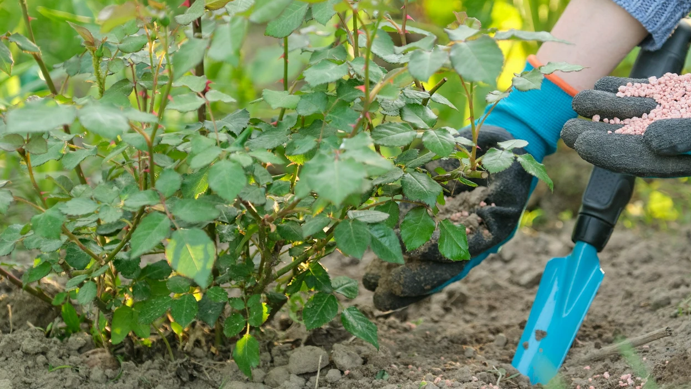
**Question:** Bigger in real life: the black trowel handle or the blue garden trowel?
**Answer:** The blue garden trowel

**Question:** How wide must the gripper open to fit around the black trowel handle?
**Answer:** 3 centimetres

